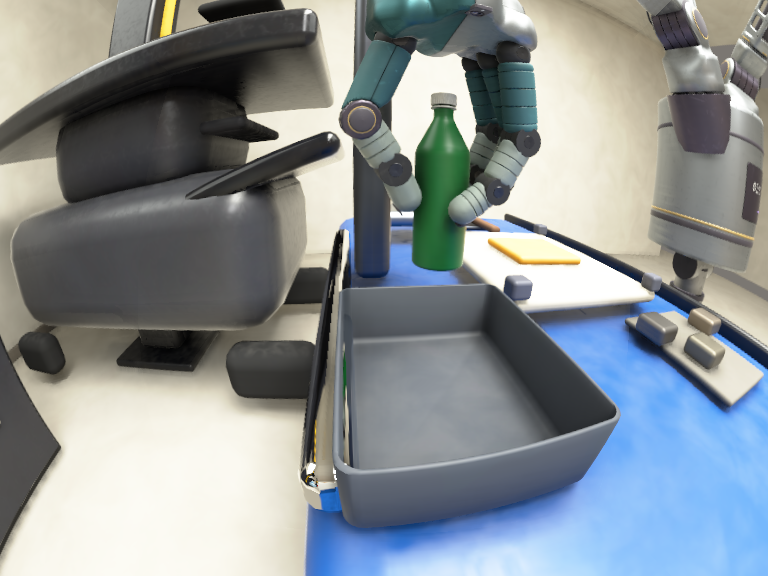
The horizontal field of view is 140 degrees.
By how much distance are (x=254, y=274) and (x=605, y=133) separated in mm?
4282

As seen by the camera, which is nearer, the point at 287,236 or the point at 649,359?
the point at 649,359

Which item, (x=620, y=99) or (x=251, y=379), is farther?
(x=620, y=99)

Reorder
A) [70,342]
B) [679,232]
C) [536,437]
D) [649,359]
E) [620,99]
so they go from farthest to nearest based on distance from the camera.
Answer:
[620,99] → [70,342] → [679,232] → [649,359] → [536,437]

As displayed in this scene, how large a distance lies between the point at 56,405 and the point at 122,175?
1.238 m

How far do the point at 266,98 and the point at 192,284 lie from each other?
0.906 m

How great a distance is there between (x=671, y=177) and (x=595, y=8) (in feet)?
14.282

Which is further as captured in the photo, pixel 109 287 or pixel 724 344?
pixel 109 287

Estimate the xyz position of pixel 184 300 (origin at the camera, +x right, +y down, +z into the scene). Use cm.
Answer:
(-67.5, 4.2, 91.5)

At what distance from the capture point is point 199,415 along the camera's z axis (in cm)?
107.1

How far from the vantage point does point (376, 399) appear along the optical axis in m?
0.210

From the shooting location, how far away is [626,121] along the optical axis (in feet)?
9.540

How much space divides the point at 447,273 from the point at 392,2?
1.244ft

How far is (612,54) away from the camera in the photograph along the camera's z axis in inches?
99.71

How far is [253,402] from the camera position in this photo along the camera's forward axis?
3.892 feet

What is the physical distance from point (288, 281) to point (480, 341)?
100.0 cm

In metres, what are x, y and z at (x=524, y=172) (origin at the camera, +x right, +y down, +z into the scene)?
(1.569, -1.290, 3.103)

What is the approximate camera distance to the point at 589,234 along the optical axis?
136.72 inches

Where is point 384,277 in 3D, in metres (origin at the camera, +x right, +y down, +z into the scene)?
(0.001, -0.015, 0.461)

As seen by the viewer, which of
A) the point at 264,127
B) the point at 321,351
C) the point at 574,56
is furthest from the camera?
the point at 574,56

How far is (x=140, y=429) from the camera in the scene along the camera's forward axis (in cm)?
92.8

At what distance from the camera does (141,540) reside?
1.684 ft

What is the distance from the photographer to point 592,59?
2.576 metres
